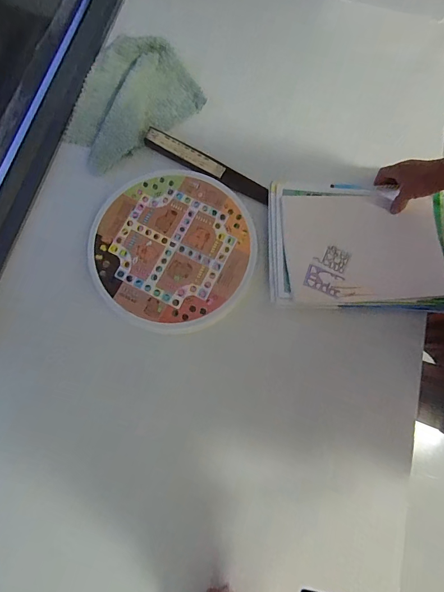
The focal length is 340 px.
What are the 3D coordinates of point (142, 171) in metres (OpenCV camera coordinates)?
(-0.141, -0.223, 0.582)

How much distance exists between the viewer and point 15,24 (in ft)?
2.13

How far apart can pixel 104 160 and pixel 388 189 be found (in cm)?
49.7

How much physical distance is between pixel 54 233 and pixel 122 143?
0.660 ft

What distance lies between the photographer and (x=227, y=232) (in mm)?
564

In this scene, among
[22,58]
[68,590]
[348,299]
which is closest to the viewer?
[348,299]

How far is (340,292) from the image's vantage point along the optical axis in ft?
1.74

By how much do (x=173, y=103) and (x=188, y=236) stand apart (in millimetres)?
278

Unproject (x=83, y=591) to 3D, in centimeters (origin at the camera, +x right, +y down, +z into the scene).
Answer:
(-30.3, 63.9, 81.1)

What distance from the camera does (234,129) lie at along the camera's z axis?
2.034 ft

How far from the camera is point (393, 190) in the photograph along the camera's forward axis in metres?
0.57

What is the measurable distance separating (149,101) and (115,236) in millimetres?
285

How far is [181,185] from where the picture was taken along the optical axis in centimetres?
57.5

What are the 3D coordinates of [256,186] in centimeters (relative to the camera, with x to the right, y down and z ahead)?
(6.0, -19.6, 58.7)

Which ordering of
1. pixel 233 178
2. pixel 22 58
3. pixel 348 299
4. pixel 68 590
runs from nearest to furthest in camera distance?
pixel 348 299 < pixel 233 178 < pixel 22 58 < pixel 68 590

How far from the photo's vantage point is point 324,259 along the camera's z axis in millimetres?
548

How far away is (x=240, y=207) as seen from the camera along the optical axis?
0.57 m

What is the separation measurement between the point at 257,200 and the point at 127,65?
1.221ft

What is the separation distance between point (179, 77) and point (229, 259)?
0.38 meters

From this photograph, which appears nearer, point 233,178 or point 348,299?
point 348,299

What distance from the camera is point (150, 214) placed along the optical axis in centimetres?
56.5

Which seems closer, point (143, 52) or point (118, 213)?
point (118, 213)
